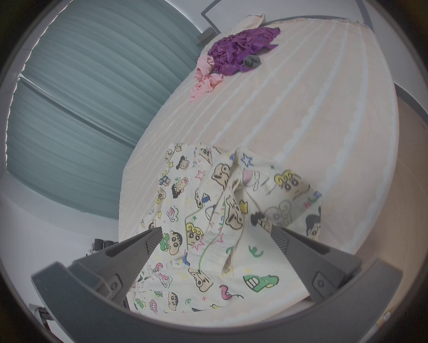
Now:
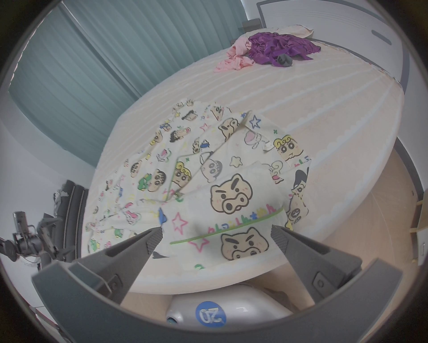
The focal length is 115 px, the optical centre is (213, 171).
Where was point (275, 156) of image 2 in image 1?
[280, 195]
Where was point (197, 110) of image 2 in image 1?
[187, 156]
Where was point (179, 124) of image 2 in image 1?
[176, 176]
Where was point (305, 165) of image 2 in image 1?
[315, 205]
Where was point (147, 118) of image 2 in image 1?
[147, 170]
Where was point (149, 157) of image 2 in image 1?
[161, 215]
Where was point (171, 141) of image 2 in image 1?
[174, 196]
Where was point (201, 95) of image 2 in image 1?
[186, 134]
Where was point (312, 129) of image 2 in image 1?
[312, 140]
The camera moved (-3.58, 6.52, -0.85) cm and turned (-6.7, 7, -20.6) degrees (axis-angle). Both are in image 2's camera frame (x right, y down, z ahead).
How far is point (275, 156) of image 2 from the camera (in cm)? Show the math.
Same point in image 1: (280, 195)
Lens distortion: too large to triangulate
Estimated depth ≈ 16.2 cm
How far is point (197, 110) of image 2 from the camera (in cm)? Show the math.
Same point in image 1: (187, 156)
Lens distortion: too large to triangulate
Estimated depth ≈ 30.1 cm
